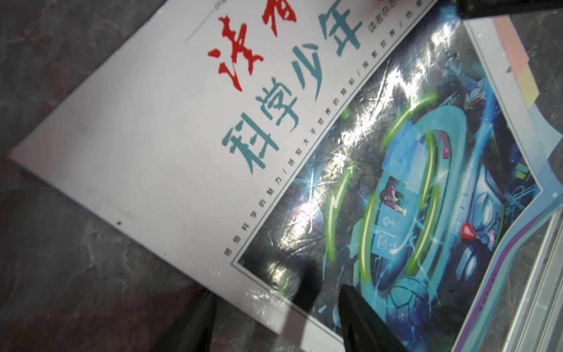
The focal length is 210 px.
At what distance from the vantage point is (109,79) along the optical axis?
82 millimetres

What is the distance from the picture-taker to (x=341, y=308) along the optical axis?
92 mm

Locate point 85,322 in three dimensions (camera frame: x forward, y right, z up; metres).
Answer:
(0.082, -0.079, -0.055)

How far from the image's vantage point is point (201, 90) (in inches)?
3.55

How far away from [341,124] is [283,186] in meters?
0.04

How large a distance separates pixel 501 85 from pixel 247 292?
0.22m

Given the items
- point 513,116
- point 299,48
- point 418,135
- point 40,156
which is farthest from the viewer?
point 513,116

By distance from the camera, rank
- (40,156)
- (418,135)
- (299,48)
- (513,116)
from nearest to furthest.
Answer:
(40,156)
(299,48)
(418,135)
(513,116)

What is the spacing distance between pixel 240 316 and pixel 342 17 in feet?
0.50

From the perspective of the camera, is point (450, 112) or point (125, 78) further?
point (450, 112)

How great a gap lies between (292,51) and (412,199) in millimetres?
107

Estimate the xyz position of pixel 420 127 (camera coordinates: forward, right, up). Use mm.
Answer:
(130, 85, 28)

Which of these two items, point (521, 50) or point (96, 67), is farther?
point (521, 50)

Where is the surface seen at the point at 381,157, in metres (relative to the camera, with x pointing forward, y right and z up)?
(0.121, 0.057, 0.010)

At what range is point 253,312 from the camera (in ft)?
0.34

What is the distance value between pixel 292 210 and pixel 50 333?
10.7 centimetres

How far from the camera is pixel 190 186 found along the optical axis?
0.296ft

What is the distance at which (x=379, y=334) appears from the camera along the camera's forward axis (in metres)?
0.07

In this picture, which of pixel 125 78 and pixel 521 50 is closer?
pixel 125 78

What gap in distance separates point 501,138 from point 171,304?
0.23 m

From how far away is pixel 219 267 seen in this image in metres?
0.10

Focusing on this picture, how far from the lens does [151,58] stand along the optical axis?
8.5cm

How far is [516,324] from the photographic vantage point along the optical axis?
174 mm
